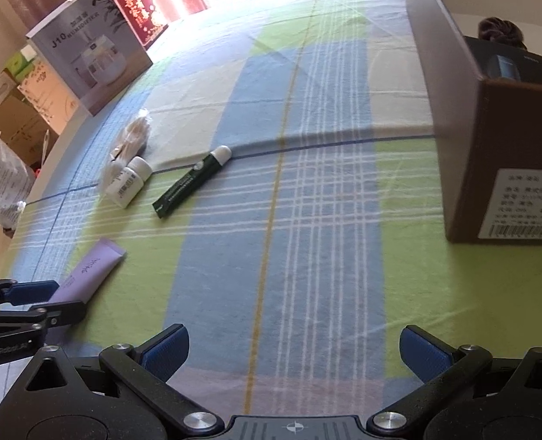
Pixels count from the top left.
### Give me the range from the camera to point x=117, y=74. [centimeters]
43.5 cm

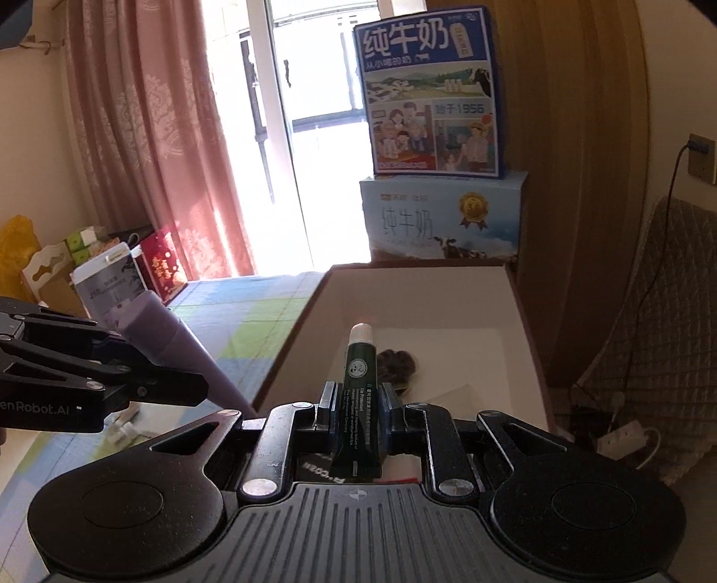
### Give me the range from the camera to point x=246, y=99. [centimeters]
135.0 cm

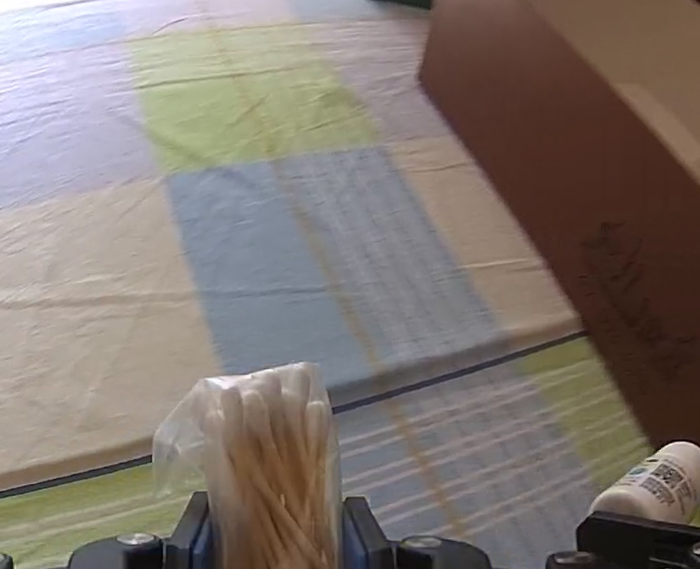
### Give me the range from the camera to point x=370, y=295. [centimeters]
36.0 cm

